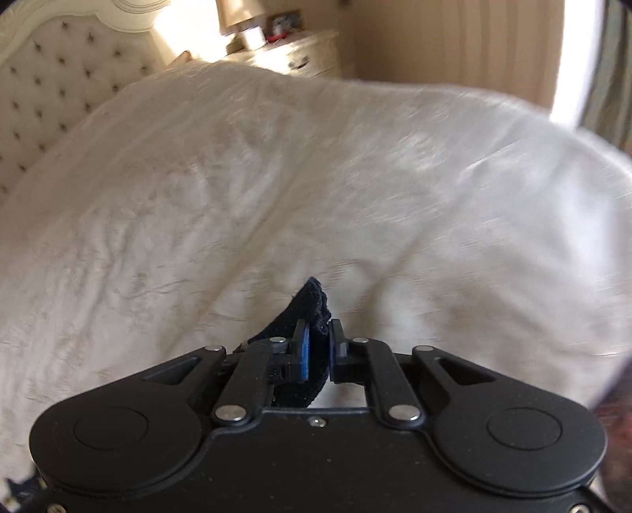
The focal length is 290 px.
Query: Which of the surface at column 162, row 462 and the surface at column 390, row 212 is at the greater distance from the camera?
Result: The surface at column 390, row 212.
Query: In this picture, how far from the camera is the surface at column 330, row 23? Report lengths in m.
Result: 1.310 metres.
Query: Which is the far one, the surface at column 389, row 56 or the surface at column 568, row 274?
Result: The surface at column 389, row 56.
Query: Is it the surface at column 375, row 54 or the surface at column 225, row 493 that's farther from the camera?
Result: The surface at column 375, row 54.
